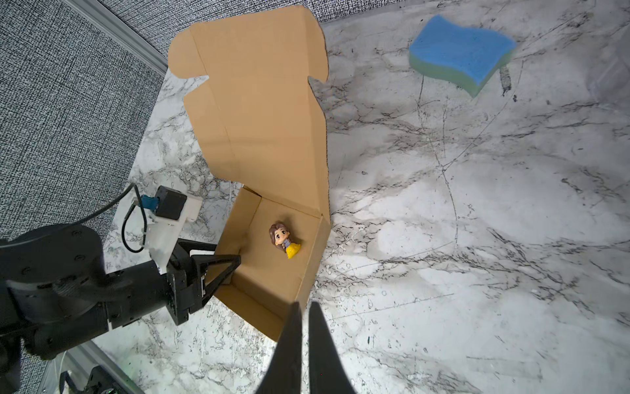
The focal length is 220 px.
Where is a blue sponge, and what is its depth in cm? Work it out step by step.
Position in the image: (460, 55)
Edges: (419, 34), (496, 69)
Size in pixels = sqrt((496 - 419)^2 + (69 - 34)^2) = 85 px
Physical size ≈ 10.8 cm
Distance = focal length * physical size / size in pixels = 220 * 10.8 / 85 = 28.0 cm
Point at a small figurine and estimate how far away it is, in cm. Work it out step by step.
Position in the image: (279, 231)
Edges: (271, 226), (296, 252)
Size in pixels = sqrt((296 - 271)^2 + (252 - 226)^2) = 36 px
Physical size ≈ 5.5 cm
Distance = focal length * physical size / size in pixels = 220 * 5.5 / 36 = 33.6 cm
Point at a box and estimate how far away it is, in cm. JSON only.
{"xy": [254, 111], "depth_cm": 22.5}
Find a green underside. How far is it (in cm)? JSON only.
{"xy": [430, 70], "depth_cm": 31.2}
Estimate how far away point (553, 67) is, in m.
0.262
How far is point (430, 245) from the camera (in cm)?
27.0
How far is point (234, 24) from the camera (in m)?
0.182
